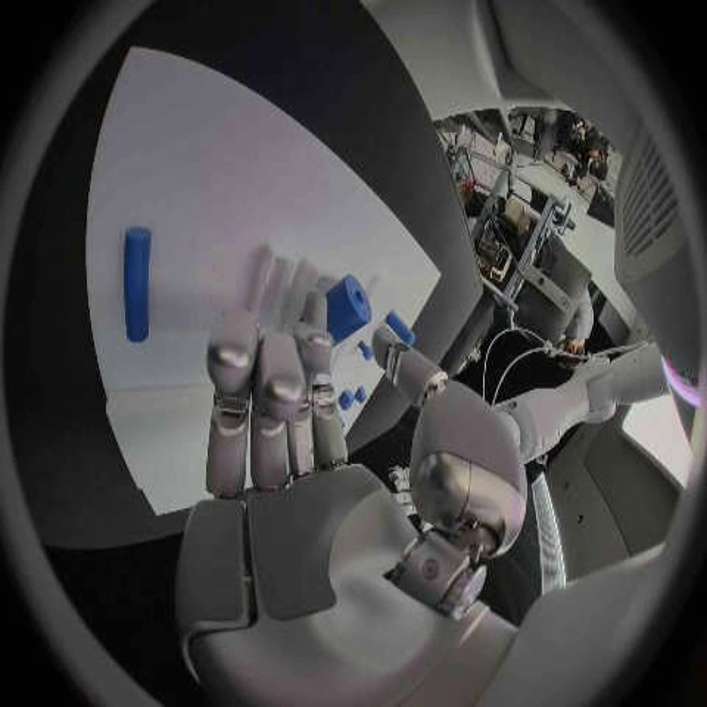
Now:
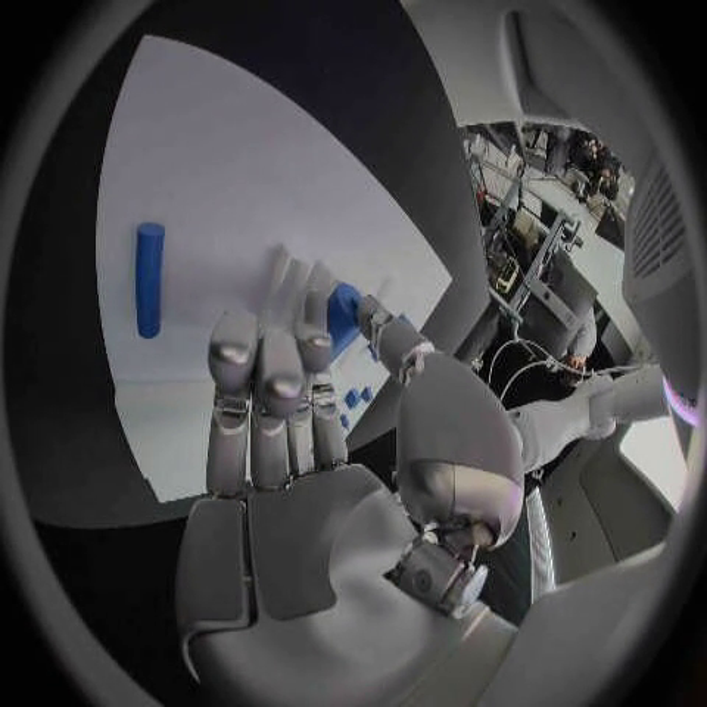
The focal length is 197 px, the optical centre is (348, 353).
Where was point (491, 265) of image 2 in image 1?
[483, 256]
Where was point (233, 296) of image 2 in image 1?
[221, 298]
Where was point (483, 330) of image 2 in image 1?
[478, 321]
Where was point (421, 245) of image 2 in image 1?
[408, 239]
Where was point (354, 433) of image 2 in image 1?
[353, 432]
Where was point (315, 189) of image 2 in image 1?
[298, 188]
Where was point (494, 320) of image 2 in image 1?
[489, 310]
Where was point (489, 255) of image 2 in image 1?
[481, 246]
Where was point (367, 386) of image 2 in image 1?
[361, 385]
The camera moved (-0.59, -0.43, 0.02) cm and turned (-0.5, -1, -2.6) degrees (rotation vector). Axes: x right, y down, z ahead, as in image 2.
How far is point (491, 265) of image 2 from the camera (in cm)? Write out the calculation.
In image 1: (483, 256)
Lens distortion: too large to triangulate
Depth ≈ 107.4 cm
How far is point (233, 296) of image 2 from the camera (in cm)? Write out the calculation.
In image 1: (221, 298)
Lens distortion: too large to triangulate
Depth ≈ 11.7 cm
